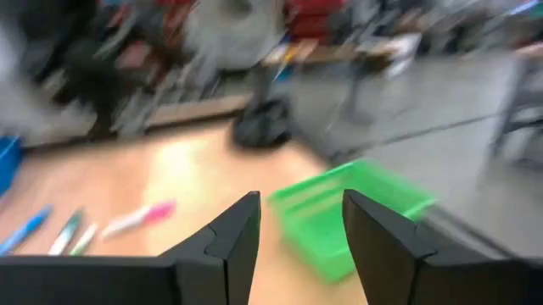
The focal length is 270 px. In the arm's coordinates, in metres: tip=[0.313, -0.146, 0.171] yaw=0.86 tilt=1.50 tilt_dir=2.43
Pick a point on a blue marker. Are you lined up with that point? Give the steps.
Blue marker: at (18, 237)
Where the gripper would land if lowered vertically: below the picture
Offset right in the picture ≈ -0.331 m
Offset up in the picture ≈ 0.169 m
Picture right, in the arm's axes = (cos(yaw), sin(yaw)) = (cos(0.86), sin(0.86)) = (0.652, 0.758)
Picture up, in the arm's axes = (-sin(yaw), cos(yaw)) = (-0.758, 0.652)
Move = offset right × picture right + offset up × picture up = -0.331 × (0.652, 0.758) + 0.169 × (-0.758, 0.652) = (-0.344, -0.141) m
Target = tip + move = (0.313, -0.146) + (-0.344, -0.141) = (-0.031, -0.287) m
Length of the move = √((-0.344)² + (-0.141)²) = 0.372 m
Lined up (within 0.02 m)? 0.372 ≥ 0.02, so no
